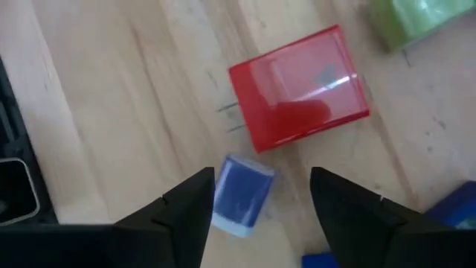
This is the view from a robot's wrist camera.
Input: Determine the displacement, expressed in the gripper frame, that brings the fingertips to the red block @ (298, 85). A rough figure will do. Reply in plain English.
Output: The fingertips need to go 0.02 m to the right, 0.04 m up and 0.01 m forward.
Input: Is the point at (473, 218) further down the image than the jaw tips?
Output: Yes.
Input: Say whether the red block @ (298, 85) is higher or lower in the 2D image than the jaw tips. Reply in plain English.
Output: The red block @ (298, 85) is higher in the 2D image.
